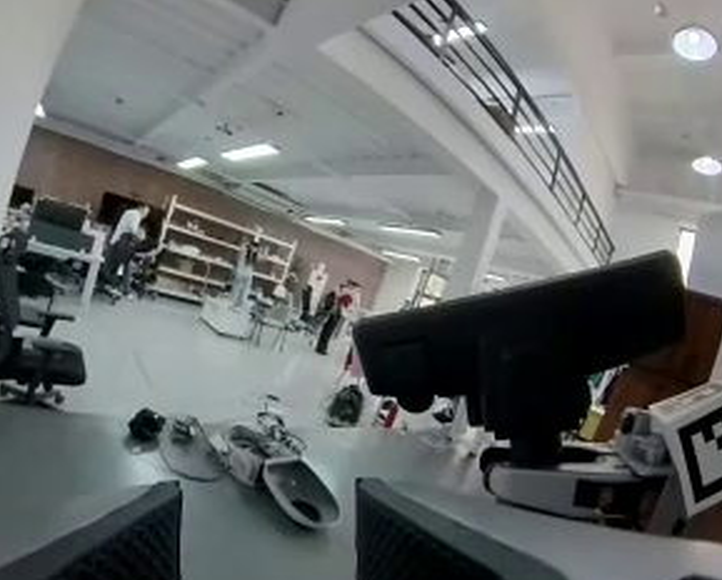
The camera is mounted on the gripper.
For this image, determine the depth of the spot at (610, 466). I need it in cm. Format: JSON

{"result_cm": 24.6}

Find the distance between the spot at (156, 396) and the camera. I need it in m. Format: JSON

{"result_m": 2.765}

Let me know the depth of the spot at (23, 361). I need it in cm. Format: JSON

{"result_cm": 147.5}

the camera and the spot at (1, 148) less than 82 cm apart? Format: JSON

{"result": false}

